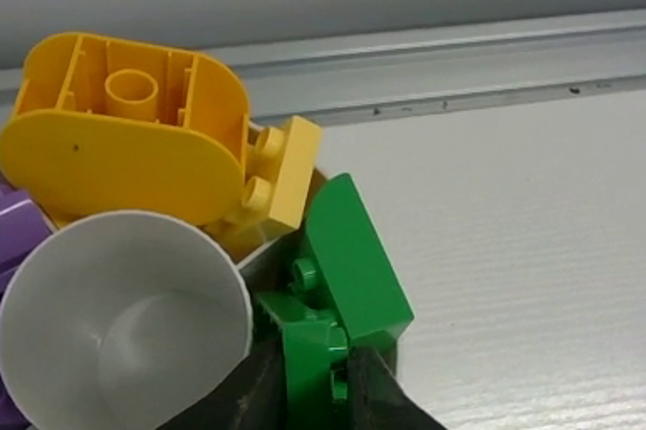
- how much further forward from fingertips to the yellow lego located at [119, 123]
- around 4.5 centimeters
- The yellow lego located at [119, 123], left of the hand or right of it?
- left
